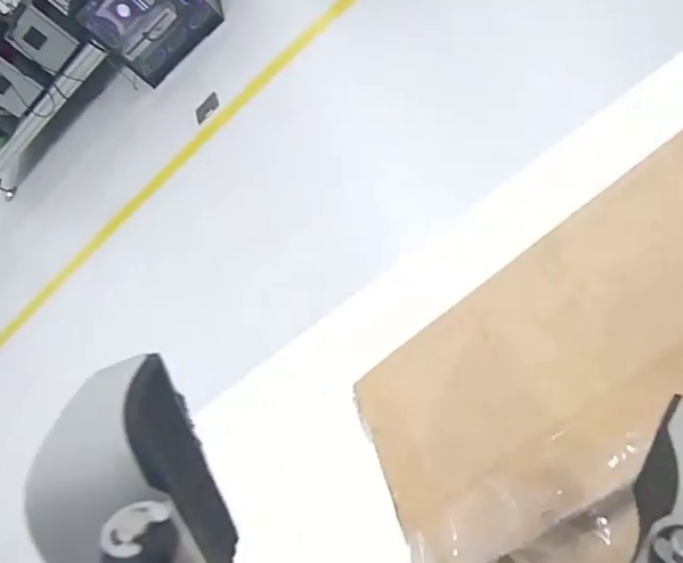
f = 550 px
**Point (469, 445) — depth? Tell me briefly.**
0.22 meters, roughly.

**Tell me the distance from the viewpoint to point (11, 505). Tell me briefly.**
Roughly 2.00 meters.

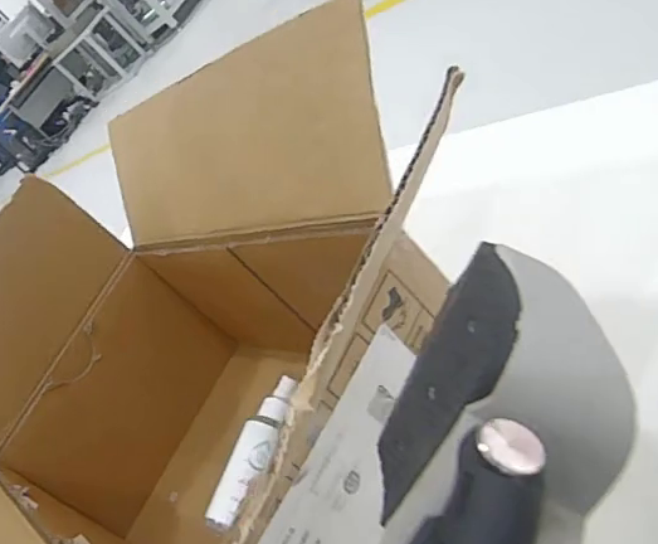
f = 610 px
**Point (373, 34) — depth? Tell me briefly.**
2.51 meters, roughly.

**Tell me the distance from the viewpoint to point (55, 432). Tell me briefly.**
Roughly 0.48 meters.

